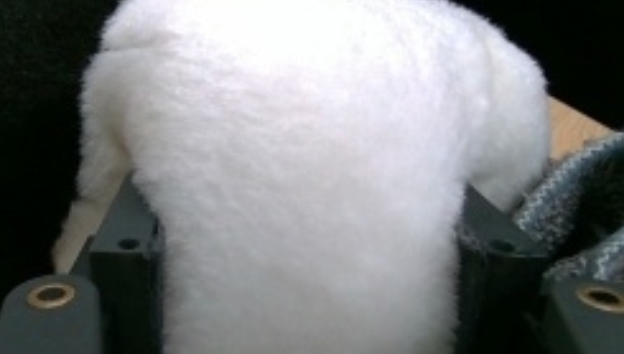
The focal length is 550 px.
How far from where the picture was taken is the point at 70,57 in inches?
4.34

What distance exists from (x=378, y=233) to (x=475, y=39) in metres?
0.042

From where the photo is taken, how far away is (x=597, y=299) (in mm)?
74

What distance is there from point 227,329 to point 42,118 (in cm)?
6.4

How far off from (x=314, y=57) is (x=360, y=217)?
27 mm

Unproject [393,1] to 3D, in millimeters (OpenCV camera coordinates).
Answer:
(13, -29, 97)

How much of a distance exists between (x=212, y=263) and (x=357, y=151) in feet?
0.089

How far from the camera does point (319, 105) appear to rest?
8.3 centimetres

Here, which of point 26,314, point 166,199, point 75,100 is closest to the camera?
point 26,314

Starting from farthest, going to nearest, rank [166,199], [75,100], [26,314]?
[75,100]
[166,199]
[26,314]

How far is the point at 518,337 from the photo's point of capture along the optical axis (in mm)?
81

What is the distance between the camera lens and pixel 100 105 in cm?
10.6

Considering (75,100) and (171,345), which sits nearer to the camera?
(171,345)

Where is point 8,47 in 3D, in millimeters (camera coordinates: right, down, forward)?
(-62, -27, 106)

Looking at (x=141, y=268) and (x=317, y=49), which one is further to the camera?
(x=317, y=49)

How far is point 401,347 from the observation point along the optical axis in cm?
8.5

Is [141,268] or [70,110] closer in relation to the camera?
[141,268]

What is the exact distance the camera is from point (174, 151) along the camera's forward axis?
89 mm

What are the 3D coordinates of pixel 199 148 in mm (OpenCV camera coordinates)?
(-18, -5, 88)

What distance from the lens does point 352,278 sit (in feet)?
0.269

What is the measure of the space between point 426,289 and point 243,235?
0.029 metres

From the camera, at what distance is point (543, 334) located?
7.5 centimetres
